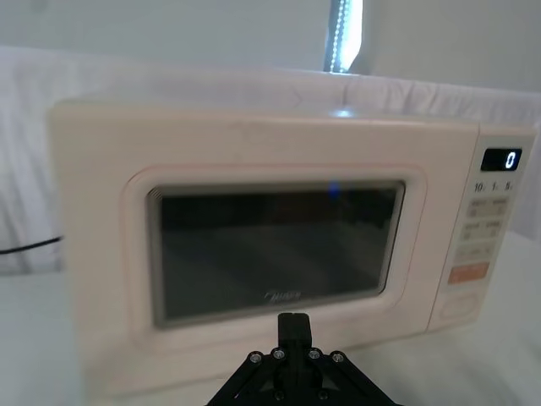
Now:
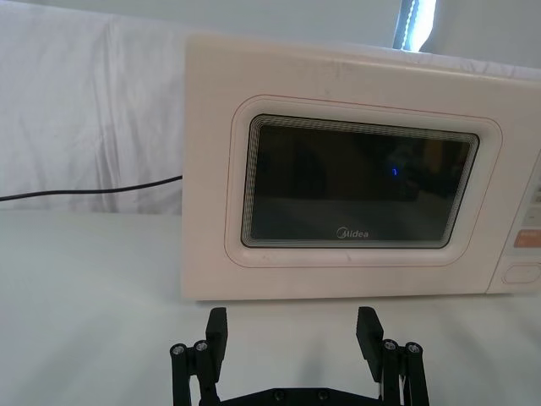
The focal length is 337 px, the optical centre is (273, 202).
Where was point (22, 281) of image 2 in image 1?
out of view
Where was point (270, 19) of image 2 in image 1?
[194, 40]
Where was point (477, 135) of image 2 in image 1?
[402, 182]
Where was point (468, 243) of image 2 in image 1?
[404, 287]
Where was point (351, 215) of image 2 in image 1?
[278, 277]
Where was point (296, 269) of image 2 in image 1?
[222, 344]
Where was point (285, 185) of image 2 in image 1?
[198, 257]
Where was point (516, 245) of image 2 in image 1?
[450, 282]
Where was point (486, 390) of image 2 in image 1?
out of view
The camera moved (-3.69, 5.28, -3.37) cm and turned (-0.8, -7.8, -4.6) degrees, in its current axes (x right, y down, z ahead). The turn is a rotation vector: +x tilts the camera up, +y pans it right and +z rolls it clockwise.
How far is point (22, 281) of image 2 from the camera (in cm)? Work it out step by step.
Match in image 1: out of view, so can't triangulate
Depth ≈ 37.0 cm
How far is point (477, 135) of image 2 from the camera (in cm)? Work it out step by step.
Match in image 1: (402, 182)
Lens distortion: small
With the camera's turn undone = (402, 182) rotated by (0.8, 7.8, 4.6) degrees = (459, 189)
Disparity in y = 189 − 135 = 54 px
Pixels from centre = 189 − 202 = -13 px
Depth = (focal length × move down − pixels from centre × move ahead) ÷ disparity = (337 × 5.28 − (-13) × (-3.37)) ÷ 54 = (1779.36 − 43.81) ÷ 54 = 1735.55 ÷ 54 = 32.1 cm
